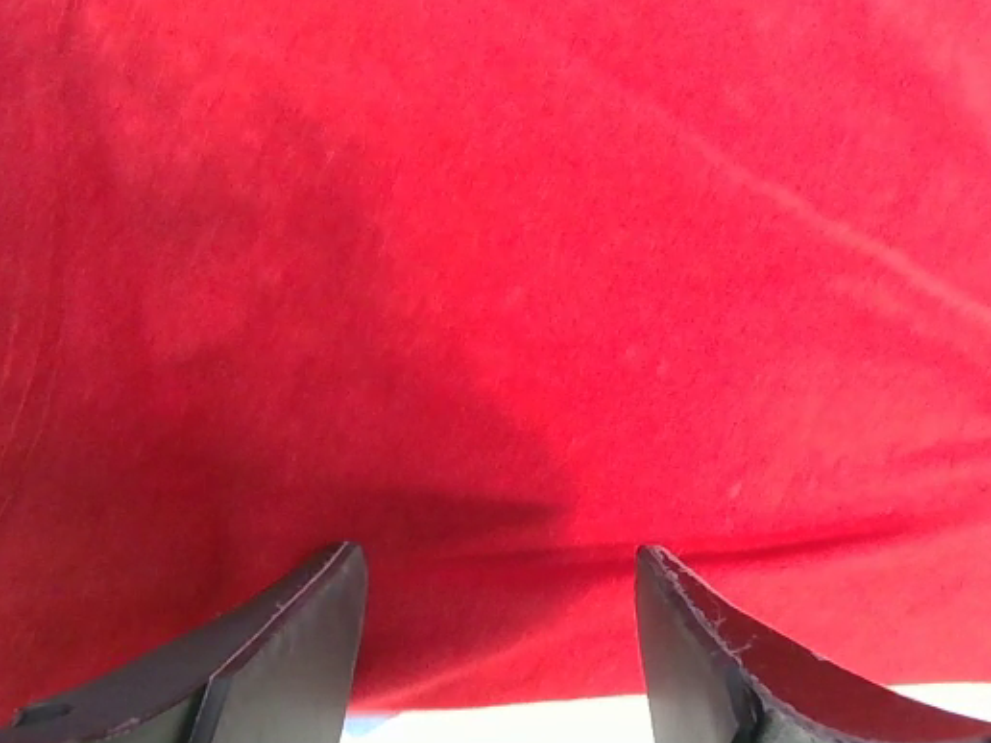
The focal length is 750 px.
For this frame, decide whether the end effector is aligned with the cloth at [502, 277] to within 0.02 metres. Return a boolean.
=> False
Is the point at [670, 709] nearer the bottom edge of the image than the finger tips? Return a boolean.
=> True
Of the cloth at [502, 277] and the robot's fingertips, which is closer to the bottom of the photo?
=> The robot's fingertips
